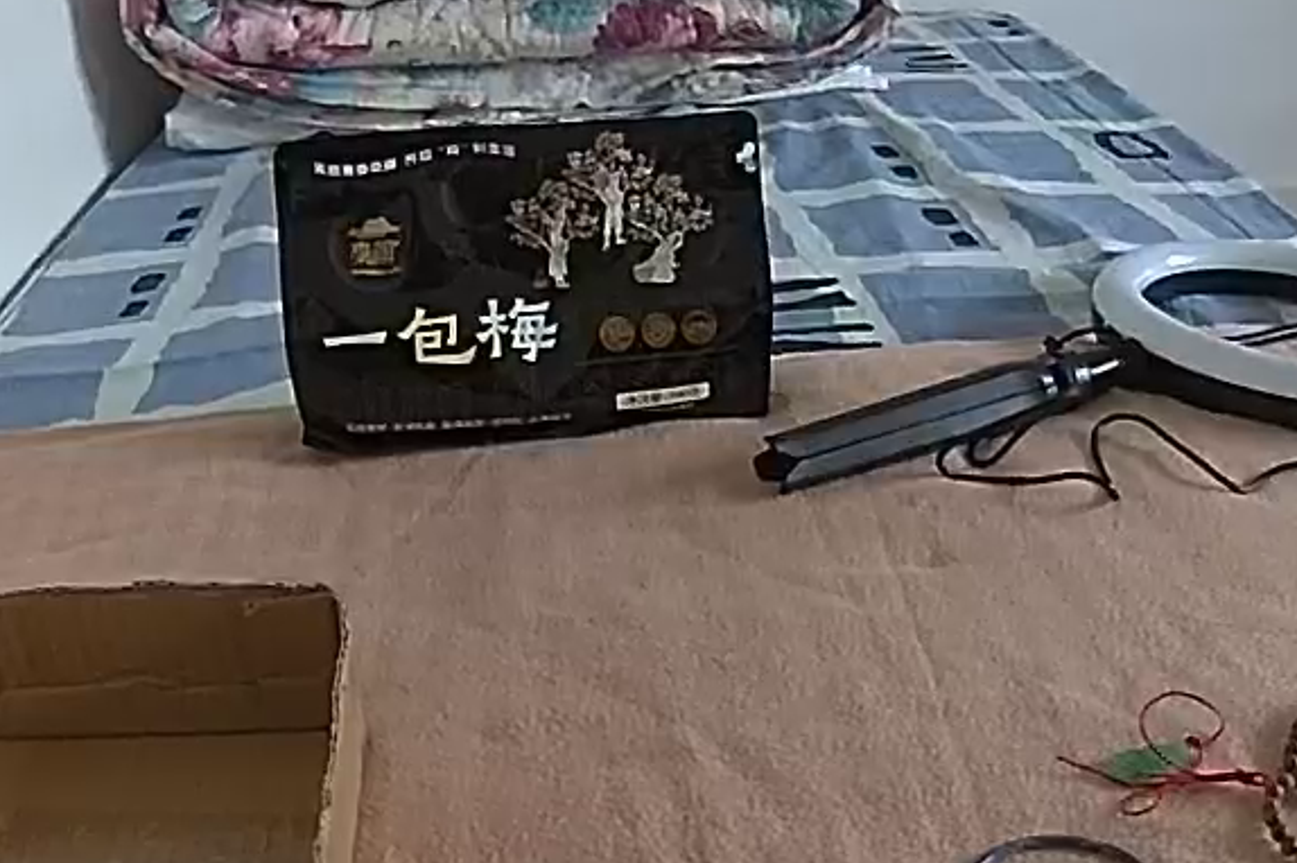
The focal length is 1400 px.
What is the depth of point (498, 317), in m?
0.66
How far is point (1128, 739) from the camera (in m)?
0.48
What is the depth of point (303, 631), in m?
0.48
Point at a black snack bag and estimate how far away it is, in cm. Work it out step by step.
Position in the image: (534, 276)
Opposite edges: (284, 295), (768, 262)
Size in pixels = √((768 − 284)² + (295 − 262)²) = 485 px
Actual size ≈ 23.5 cm
Depth = focal length × actual size ÷ size in pixels = 1400 × 23.5 ÷ 485 = 67.8 cm
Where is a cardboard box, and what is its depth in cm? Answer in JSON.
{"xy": [107, 764], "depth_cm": 48.0}
